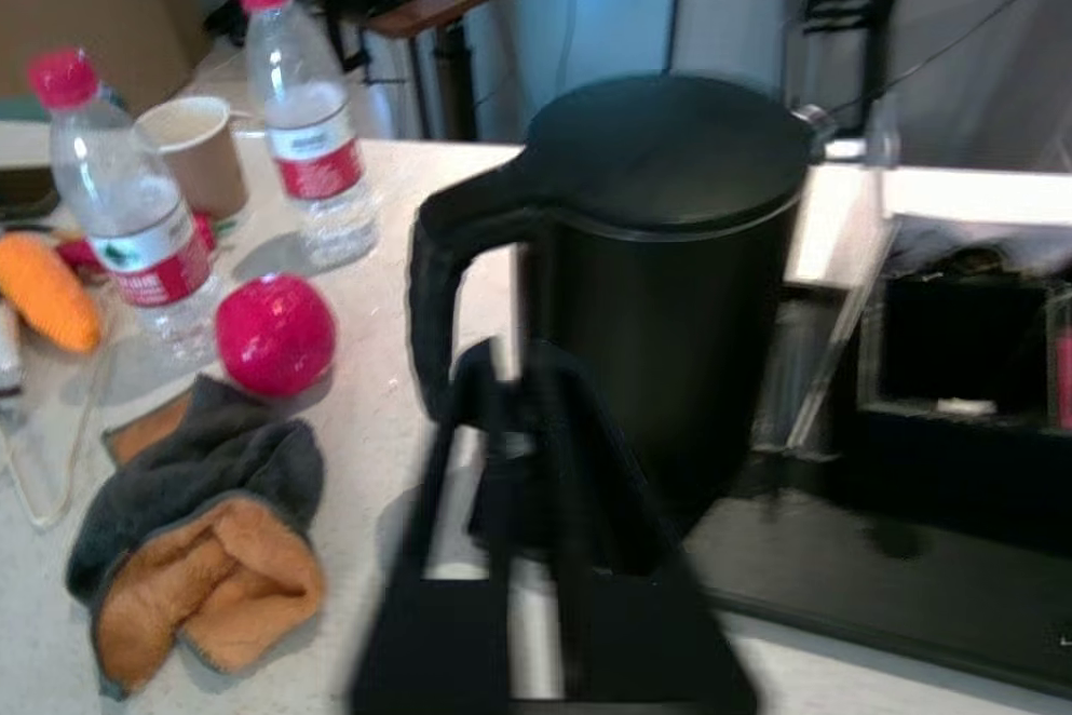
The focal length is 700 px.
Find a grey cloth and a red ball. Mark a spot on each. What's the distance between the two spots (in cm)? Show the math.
Grey cloth: pixel (235, 449), depth: about 42.0 cm
Red ball: pixel (274, 320), depth: about 43.2 cm
Difference across the image: about 8.2 cm
Depth difference = 43.2 - 42.0 = 1.2 cm
Distance = sqrt(difference across the image^2 + depth difference^2) = sqrt(8.2^2 + 1.2^2) = 8.3 cm
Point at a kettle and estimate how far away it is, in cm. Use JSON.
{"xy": [643, 198], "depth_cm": 26.9}
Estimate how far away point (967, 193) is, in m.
0.542
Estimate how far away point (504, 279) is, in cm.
53.3
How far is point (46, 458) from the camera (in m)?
0.463
